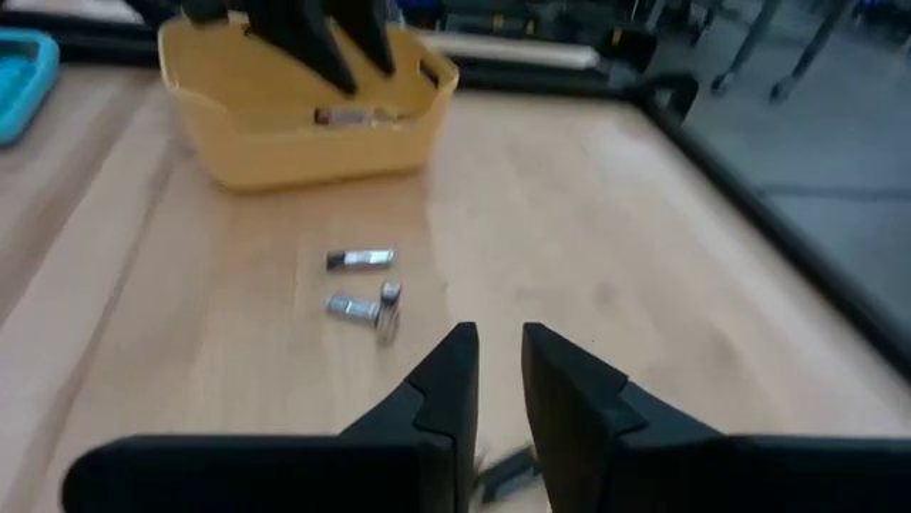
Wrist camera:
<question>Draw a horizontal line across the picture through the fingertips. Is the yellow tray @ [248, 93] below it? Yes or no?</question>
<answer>no</answer>
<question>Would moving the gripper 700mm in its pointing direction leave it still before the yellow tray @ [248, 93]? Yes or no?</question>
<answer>no</answer>
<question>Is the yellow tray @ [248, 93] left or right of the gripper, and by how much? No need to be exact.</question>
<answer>0.19m to the left</answer>
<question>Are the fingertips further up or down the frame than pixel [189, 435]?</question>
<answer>up</answer>
